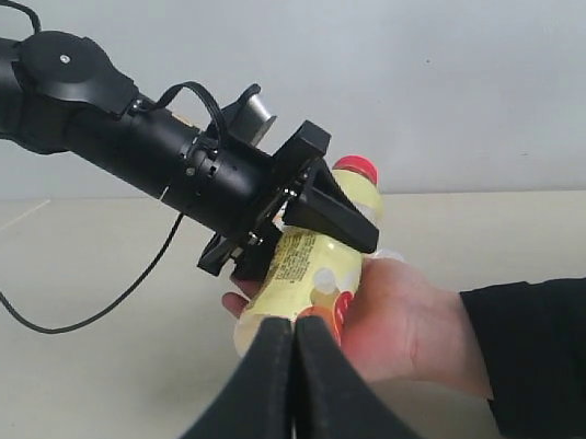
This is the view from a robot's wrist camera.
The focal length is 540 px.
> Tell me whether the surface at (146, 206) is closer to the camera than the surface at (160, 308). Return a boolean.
false
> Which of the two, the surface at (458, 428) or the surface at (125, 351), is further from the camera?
It's the surface at (125, 351).
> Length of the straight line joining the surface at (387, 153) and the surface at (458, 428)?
Straight line: 39.8 cm.
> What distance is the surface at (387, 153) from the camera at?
About 69.9 cm from the camera.
